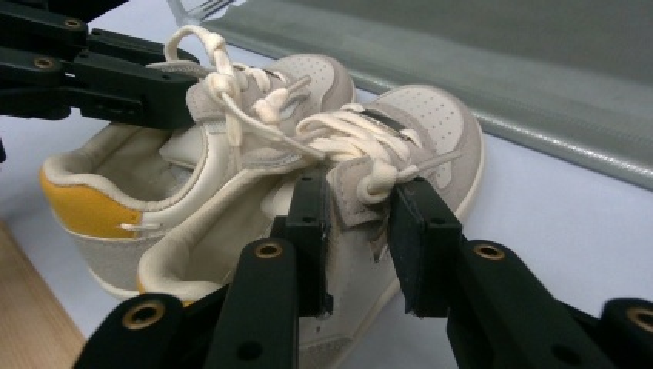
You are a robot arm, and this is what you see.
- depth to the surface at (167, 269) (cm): 8
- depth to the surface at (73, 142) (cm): 23
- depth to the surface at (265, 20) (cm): 29
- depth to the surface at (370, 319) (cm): 10
